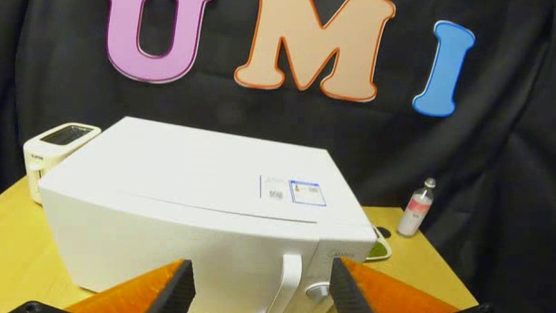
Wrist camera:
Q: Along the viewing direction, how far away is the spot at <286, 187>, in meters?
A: Roughly 0.39 m.
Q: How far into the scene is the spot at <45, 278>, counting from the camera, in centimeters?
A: Roughly 34 cm.
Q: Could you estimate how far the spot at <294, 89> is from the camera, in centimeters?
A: Roughly 65 cm.
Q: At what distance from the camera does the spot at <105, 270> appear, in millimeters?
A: Roughly 311 mm.
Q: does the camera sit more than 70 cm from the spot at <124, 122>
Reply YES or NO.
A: NO.
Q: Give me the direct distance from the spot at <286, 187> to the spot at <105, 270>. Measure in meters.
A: Roughly 0.28 m.
